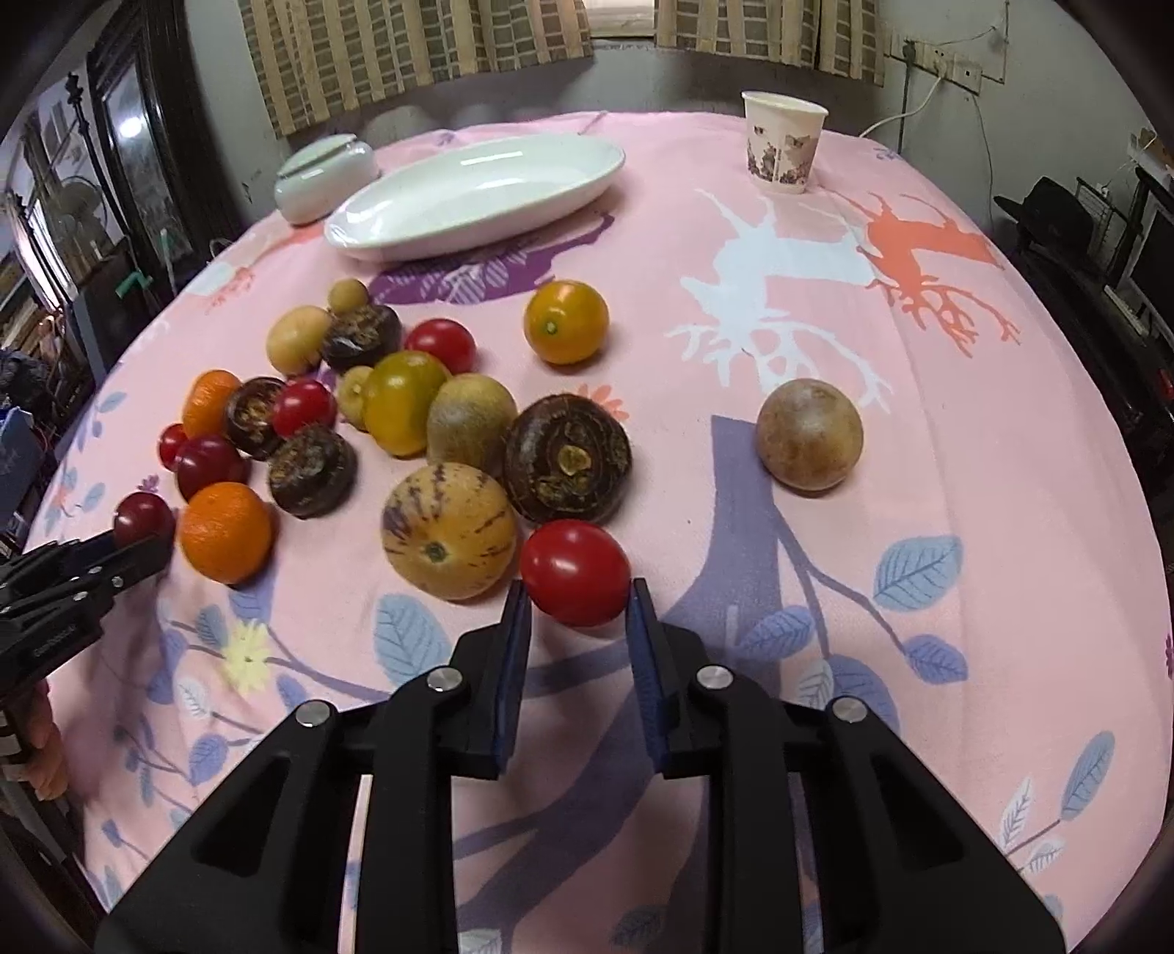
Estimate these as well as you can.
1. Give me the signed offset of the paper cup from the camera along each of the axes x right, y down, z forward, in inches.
(6.2, -10.5, 10.1)
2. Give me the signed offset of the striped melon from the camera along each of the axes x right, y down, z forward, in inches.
(-1.5, 0.5, 4.8)
